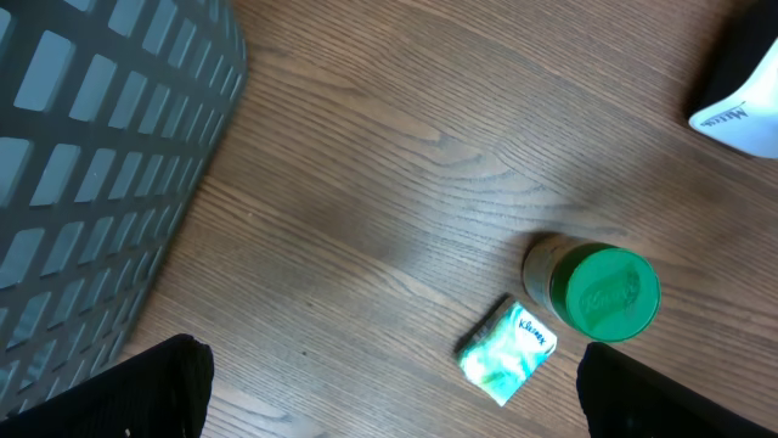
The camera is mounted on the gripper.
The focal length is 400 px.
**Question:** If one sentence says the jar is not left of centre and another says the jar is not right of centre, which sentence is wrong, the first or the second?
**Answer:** The second

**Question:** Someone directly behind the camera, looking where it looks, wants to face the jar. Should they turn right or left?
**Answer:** Right

